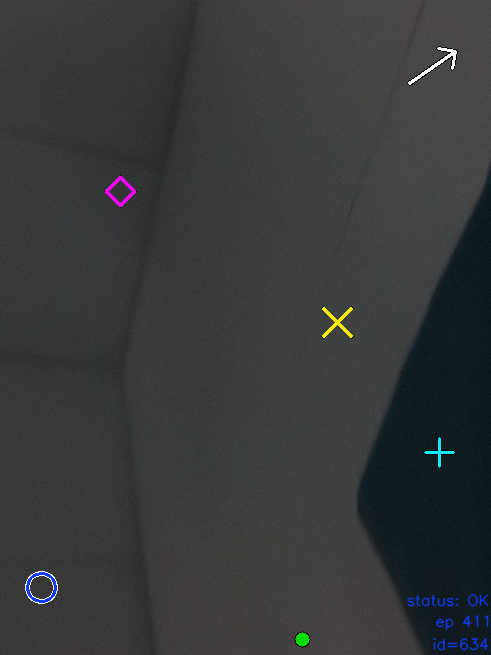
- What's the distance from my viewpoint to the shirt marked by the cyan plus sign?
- 296 millimeters.
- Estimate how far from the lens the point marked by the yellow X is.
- The depth is 409 millimeters.
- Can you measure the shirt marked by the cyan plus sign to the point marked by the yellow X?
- That's roughly 132 millimeters.
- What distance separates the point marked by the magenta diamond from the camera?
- Close to 998 millimeters.
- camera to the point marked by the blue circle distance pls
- Estimated at 782 millimeters.
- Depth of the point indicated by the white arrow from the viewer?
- Looks like 315 millimeters.
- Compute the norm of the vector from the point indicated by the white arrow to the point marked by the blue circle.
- Somewhere around 728 millimeters.
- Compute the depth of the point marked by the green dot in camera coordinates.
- It's roughly 422 millimeters from the lens.
